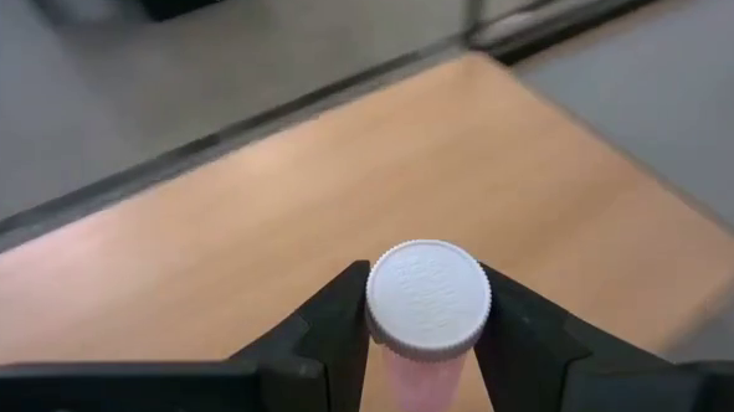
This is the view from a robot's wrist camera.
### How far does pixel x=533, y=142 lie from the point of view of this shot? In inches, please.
8

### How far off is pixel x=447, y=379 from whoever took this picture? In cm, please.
10

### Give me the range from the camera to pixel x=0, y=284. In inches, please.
7

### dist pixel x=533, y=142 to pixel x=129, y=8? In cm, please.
274

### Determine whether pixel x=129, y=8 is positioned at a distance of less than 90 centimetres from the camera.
No

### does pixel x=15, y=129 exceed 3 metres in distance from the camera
No

